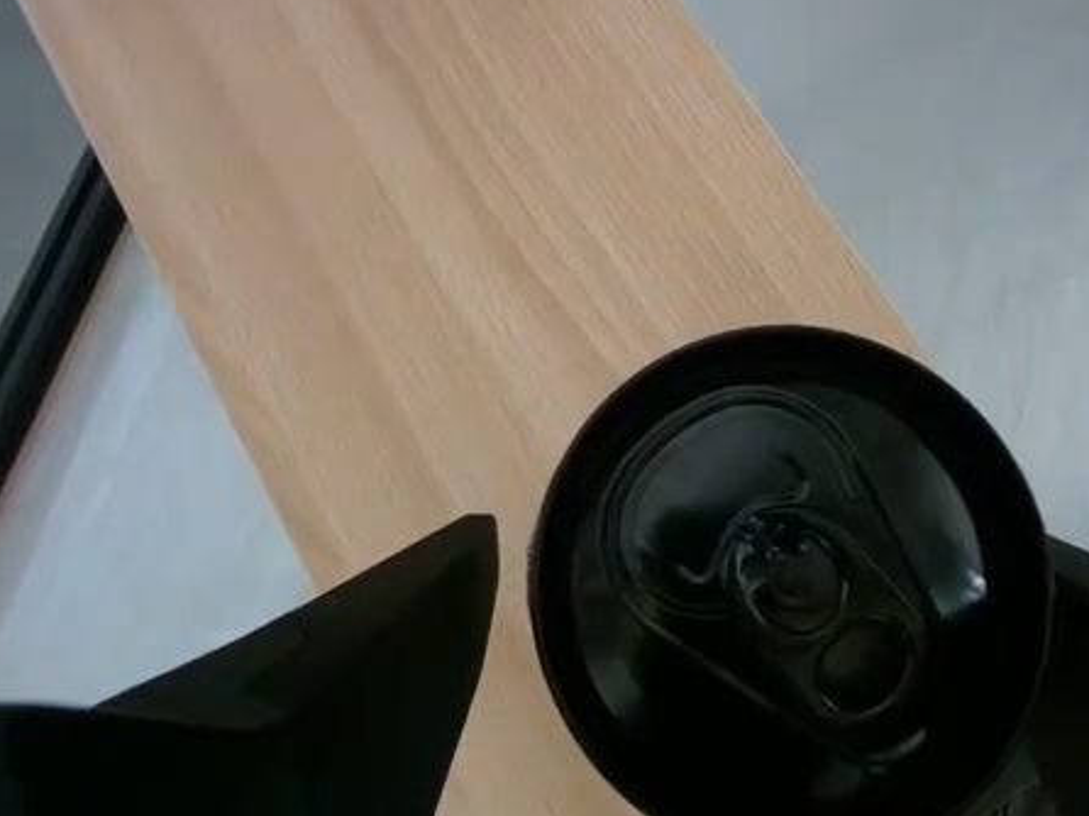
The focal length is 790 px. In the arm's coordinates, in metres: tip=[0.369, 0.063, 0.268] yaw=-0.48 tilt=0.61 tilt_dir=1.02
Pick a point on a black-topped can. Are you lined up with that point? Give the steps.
Black-topped can: pixel (792, 570)
Spot straight below the gripper: (724, 547)
Gap right in the picture ≈ 0.005 m
Gap up in the picture ≈ -0.004 m
Picture right, in the arm's axes = (cos(yaw), sin(yaw)) = (cos(-0.48), sin(-0.48)) = (0.887, -0.462)
Picture up, in the arm's axes = (-sin(yaw), cos(yaw)) = (0.462, 0.887)
Move = gap right × picture right + gap up × picture up = 0.005 × (0.887, -0.462) + (-0.004) × (0.462, 0.887) = (0.003, -0.006) m
Target = tip + move = (0.369, 0.063) + (0.003, -0.006) = (0.372, 0.057) m
Length of the move = √(0.003² + (-0.006)²) = 0.007 m
Lined up (within 0.02 m)? 0.007 < 0.02, so yes
